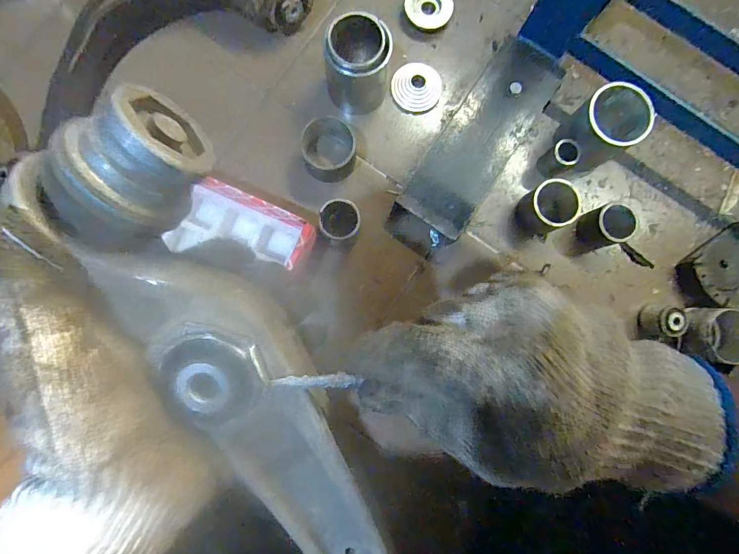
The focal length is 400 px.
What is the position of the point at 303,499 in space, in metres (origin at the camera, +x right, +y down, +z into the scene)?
(-0.033, 0.111, 0.198)

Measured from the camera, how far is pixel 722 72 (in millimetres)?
647

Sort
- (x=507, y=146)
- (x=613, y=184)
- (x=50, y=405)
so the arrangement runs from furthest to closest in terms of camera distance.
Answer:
1. (x=613, y=184)
2. (x=507, y=146)
3. (x=50, y=405)

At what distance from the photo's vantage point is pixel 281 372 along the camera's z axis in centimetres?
17.0

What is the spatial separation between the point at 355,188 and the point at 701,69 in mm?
619

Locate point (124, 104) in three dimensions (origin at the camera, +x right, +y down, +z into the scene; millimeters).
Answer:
(-84, -59, 136)

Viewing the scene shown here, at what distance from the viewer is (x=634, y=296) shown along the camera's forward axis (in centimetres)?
61.6

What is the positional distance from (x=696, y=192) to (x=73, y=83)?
96.7 centimetres

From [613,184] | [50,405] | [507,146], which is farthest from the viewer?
[613,184]

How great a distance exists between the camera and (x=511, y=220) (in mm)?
609

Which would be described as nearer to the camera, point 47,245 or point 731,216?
point 47,245

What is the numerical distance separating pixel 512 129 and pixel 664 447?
0.520 metres

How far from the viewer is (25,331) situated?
0.139m

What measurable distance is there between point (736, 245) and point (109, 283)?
84.6 cm

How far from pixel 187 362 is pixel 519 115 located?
0.578 meters

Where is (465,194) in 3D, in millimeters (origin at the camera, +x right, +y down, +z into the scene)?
(133, -114, 550)

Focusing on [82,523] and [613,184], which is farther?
[613,184]

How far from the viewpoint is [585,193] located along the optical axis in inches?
24.75

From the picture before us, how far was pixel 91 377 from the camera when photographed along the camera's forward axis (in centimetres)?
14.5

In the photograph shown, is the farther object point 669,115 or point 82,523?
point 669,115

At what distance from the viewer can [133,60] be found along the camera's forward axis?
57.0 cm

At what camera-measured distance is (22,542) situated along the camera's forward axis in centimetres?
13.9

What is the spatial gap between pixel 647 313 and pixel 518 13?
1.693 ft
